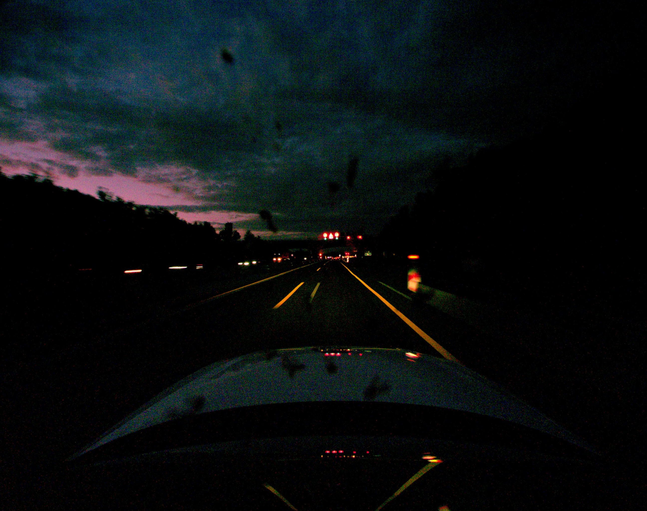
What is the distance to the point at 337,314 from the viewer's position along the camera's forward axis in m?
6.34

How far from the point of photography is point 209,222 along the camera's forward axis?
78.8m

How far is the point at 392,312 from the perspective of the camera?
6528 millimetres

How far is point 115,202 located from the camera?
47.5 m

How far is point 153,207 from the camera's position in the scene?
1954 inches

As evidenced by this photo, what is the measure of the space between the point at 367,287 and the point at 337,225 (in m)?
65.3

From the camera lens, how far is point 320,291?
10605 mm

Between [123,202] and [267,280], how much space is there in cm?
5031

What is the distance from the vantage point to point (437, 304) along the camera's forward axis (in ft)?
21.8

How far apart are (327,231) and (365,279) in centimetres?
6109

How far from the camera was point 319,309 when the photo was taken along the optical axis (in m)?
6.92

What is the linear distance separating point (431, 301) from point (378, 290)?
3.66 metres

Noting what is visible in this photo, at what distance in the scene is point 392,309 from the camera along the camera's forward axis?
6.83m

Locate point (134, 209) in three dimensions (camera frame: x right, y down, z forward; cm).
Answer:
(-4161, -938, 5215)

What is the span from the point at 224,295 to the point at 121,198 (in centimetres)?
5488

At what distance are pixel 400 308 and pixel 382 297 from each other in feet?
5.94

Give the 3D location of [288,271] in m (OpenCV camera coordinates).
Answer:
(-4.05, 1.79, 24.93)

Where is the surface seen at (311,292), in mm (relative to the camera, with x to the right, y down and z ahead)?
(-719, 1627, 10533)
